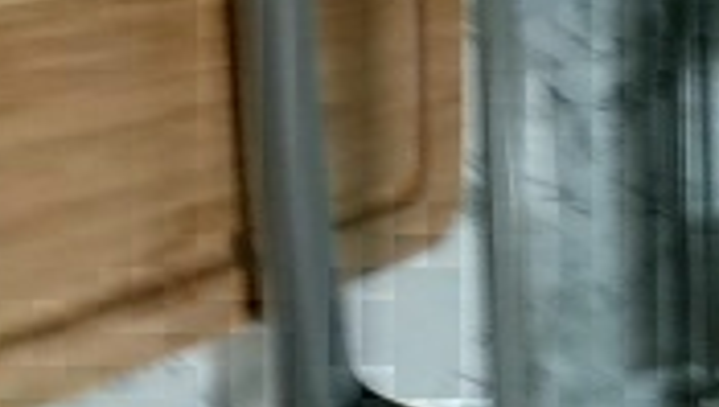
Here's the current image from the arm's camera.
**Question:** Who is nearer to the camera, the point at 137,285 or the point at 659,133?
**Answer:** the point at 137,285

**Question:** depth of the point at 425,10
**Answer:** 33.7 centimetres

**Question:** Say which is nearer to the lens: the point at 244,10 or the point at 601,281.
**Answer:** the point at 244,10

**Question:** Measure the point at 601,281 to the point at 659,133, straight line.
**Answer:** 5.7 centimetres

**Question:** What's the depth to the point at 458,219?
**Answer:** 34.8 centimetres

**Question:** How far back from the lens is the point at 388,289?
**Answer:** 36.3 centimetres

